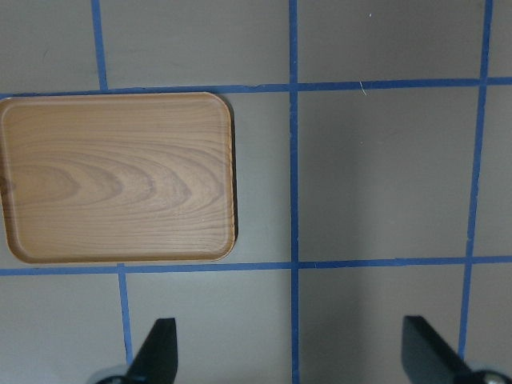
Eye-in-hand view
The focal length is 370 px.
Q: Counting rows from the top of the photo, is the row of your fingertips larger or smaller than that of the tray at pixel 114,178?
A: Larger
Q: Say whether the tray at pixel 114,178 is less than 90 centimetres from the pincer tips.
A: Yes
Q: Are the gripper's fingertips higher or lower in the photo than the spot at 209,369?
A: Higher
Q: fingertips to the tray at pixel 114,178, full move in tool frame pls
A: Left by 20.3 centimetres, up by 4.2 centimetres and forward by 33.8 centimetres
